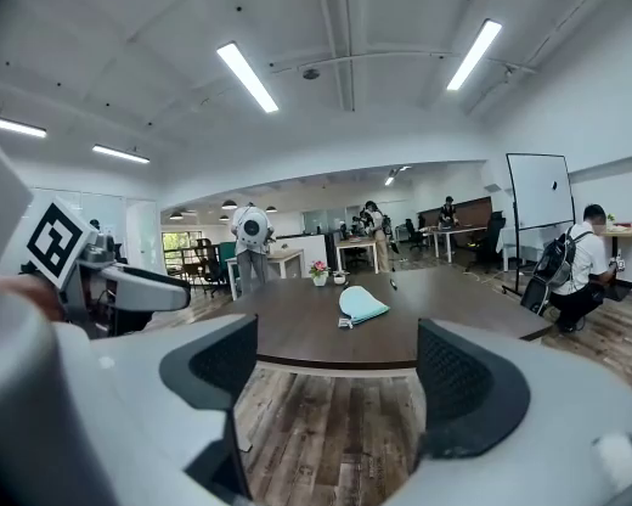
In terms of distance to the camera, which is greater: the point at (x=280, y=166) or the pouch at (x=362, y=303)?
The point at (x=280, y=166).
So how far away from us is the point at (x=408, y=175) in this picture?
About 4.35 metres.
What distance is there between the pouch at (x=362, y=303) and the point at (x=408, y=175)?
About 4.95 metres.
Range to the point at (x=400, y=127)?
About 2.62 metres.
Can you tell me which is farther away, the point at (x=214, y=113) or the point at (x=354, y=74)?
The point at (x=214, y=113).
